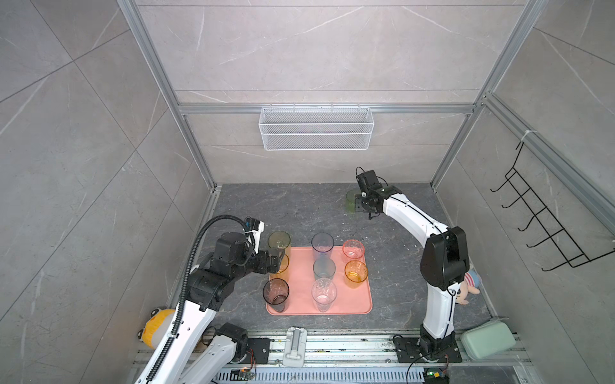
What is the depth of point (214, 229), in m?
1.057
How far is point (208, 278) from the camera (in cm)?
47.8
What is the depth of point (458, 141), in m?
1.051
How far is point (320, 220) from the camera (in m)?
1.091
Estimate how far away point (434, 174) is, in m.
1.237
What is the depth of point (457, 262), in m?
0.541
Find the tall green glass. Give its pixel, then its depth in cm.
(282, 239), 88.4 cm
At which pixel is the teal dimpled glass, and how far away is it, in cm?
(324, 268), 89.7 cm
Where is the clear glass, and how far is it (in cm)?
(323, 294), 86.1 cm
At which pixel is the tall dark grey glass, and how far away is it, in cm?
(275, 294), 84.4 cm
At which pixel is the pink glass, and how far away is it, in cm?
(354, 250), 95.7 cm
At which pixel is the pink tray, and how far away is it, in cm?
(339, 284), 91.0 cm
